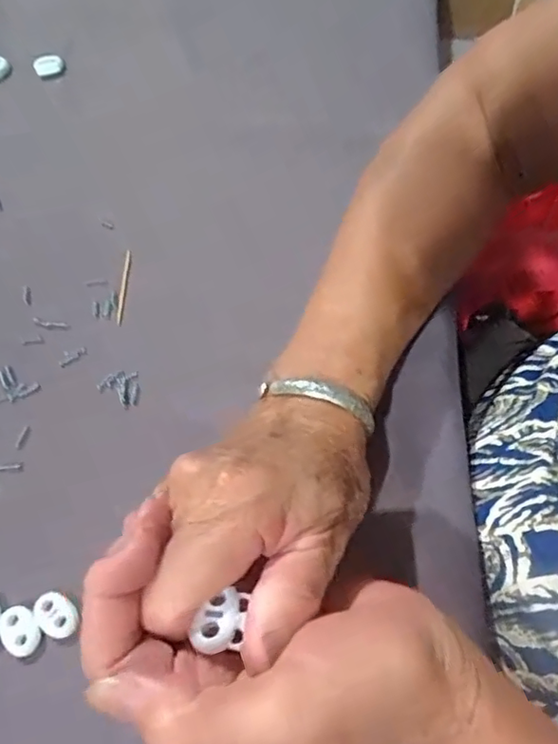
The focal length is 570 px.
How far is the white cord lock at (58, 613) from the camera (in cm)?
25.6
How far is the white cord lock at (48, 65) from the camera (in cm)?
44.0
